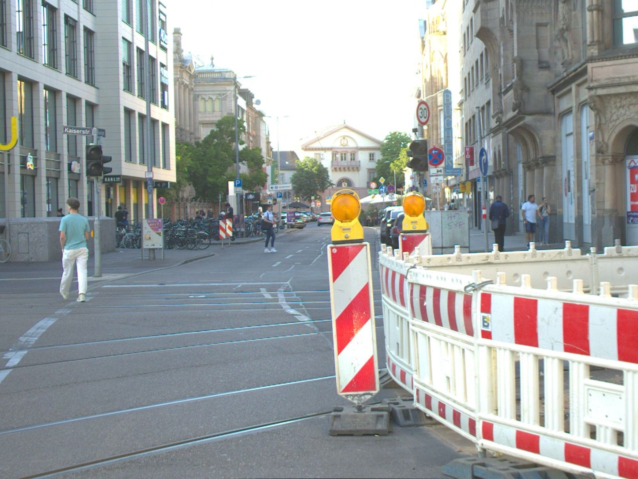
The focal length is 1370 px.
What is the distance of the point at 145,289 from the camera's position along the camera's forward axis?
25.2m

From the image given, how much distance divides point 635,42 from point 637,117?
6.44 feet

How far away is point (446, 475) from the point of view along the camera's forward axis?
7.58m

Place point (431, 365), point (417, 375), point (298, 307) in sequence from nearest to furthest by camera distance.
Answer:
point (431, 365), point (417, 375), point (298, 307)

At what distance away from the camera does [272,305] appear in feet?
66.3

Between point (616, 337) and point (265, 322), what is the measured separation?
11.2m

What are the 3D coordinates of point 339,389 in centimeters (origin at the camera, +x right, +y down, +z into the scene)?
(17, 120, 1106)

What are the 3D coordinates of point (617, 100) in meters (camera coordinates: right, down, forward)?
(7.81, -3.61, 35.65)

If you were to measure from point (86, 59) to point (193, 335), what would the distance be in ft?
212

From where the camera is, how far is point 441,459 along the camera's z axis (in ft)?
26.5

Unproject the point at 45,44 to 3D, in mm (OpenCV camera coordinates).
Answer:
(-13714, -9722, 68527)

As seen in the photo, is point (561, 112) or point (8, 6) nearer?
point (561, 112)

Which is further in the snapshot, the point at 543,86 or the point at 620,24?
the point at 543,86

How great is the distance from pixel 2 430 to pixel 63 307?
11.6m

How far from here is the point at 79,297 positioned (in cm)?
2320

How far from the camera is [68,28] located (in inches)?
2894

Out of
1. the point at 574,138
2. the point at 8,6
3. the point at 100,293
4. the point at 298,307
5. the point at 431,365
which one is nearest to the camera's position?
the point at 431,365

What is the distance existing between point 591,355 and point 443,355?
235cm

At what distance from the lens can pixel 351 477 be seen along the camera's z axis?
24.8 ft

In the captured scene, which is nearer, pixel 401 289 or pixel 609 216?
pixel 401 289

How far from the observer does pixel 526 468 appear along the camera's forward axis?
23.5 ft

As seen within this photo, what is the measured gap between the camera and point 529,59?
45.8 meters

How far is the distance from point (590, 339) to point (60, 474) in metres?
3.16
